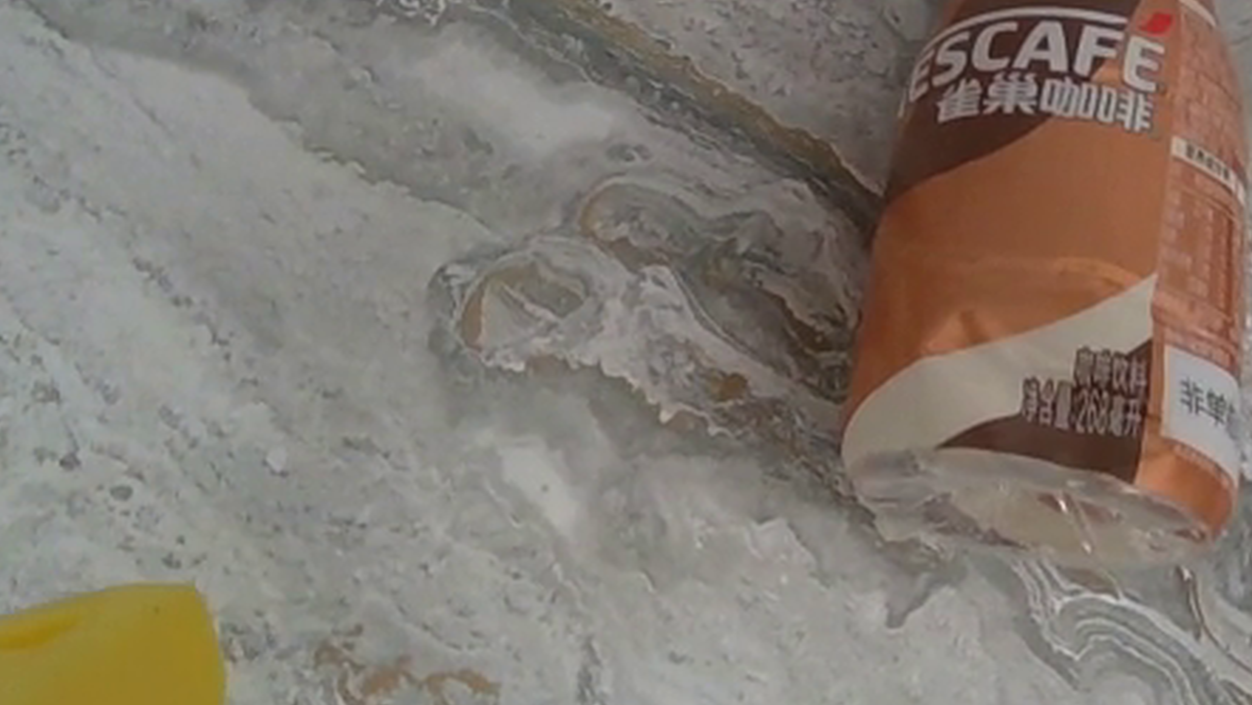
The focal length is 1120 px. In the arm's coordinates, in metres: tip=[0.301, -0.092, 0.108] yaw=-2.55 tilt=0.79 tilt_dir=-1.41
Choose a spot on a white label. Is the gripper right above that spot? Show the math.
White label: pixel (1202, 397)
Where the gripper would land: (540, 586)
Error right in the picture ≈ 0.076 m
Error up in the picture ≈ 0.027 m
Picture right, in the arm's axes = (cos(yaw), sin(yaw)) = (cos(-2.55), sin(-2.55)) = (-0.830, -0.558)
Picture up, in the arm's axes = (-sin(yaw), cos(yaw)) = (0.558, -0.830)
Move = error right × picture right + error up × picture up = 0.076 × (-0.830, -0.558) + 0.027 × (0.558, -0.830) = (-0.048, -0.065) m
New position = tip + move = (0.301, -0.092) + (-0.048, -0.065) = (0.253, -0.157) m
Distance to move = √((-0.048)² + (-0.065)²) = 0.081 m
Lined up (within 0.02 m)? 0.081 ≥ 0.02, so no
